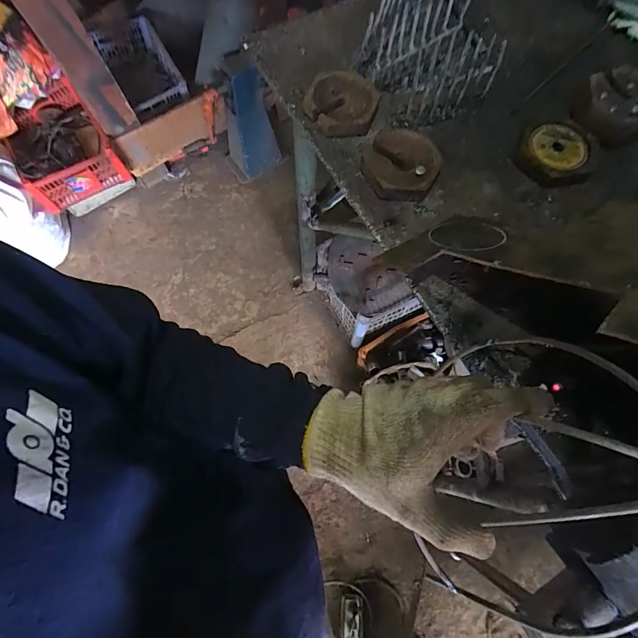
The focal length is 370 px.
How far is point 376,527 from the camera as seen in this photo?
1176 millimetres

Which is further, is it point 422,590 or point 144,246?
point 144,246

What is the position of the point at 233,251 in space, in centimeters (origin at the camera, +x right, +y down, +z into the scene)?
(-34.0, -27.1, 149.5)

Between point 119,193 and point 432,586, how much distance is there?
1836 mm

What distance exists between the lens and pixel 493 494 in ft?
2.276

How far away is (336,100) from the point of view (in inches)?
21.70

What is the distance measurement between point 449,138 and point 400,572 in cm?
118.0

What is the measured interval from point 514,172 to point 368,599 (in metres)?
1.189

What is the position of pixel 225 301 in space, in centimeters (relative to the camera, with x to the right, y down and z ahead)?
(-35.6, -6.8, 143.0)

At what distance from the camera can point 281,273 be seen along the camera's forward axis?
147.0 centimetres

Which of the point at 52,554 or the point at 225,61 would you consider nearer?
the point at 52,554

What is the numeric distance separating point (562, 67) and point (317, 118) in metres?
0.414

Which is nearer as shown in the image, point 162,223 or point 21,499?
point 21,499

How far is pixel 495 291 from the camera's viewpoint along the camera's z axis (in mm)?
447

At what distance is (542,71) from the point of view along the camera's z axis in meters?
0.591

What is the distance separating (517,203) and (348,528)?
3.468 feet

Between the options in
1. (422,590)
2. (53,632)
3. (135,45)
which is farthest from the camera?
(135,45)

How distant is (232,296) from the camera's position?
142.4 centimetres

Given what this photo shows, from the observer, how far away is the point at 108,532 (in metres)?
0.174

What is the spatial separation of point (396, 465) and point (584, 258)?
28.2 cm

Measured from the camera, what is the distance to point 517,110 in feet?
1.838

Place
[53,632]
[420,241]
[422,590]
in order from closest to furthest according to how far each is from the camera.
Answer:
[53,632], [420,241], [422,590]

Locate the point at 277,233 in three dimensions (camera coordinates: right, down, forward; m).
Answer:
(-0.174, -0.364, 1.586)
